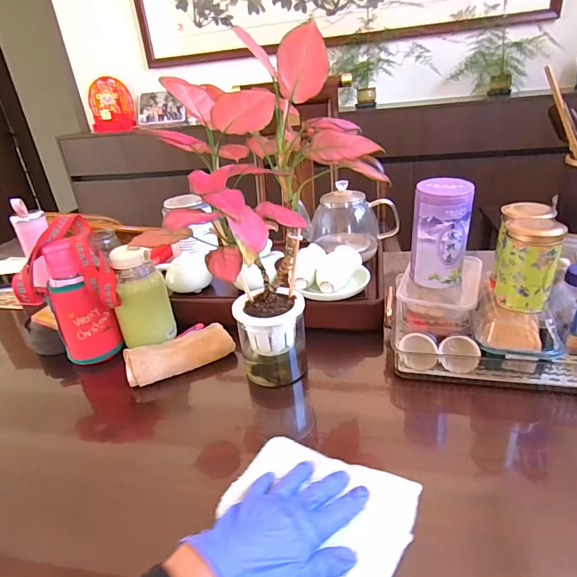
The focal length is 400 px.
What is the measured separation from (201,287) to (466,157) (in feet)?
5.630

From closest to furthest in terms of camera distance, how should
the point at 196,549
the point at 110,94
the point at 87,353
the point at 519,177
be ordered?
the point at 196,549, the point at 87,353, the point at 519,177, the point at 110,94

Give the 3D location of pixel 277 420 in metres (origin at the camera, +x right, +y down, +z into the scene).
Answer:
(-0.018, 0.212, 0.647)

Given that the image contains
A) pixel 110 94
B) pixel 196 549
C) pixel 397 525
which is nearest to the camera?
pixel 196 549

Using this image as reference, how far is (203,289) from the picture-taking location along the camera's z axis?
814 mm

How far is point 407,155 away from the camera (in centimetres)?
208.9

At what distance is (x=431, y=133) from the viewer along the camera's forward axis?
1978mm

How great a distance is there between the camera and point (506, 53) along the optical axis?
1878mm

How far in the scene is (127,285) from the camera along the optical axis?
26.74 inches

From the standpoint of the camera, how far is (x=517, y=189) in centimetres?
194.3

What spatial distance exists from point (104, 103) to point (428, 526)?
9.560ft

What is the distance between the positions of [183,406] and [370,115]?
1.725m

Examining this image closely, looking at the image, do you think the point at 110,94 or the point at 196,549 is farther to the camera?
the point at 110,94

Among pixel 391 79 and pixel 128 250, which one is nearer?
pixel 128 250

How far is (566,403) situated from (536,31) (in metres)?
1.831

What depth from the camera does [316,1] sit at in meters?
2.063

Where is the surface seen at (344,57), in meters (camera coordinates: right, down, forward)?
(0.287, -1.186, 2.062)

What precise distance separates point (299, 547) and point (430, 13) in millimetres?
2291

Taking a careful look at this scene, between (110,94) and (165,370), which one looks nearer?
(165,370)

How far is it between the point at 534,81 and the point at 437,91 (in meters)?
0.421

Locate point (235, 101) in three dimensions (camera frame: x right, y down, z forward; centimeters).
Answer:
(-6.0, -21.2, 45.5)

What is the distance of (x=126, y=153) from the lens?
2.238 meters

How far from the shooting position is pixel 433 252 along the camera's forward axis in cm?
61.1
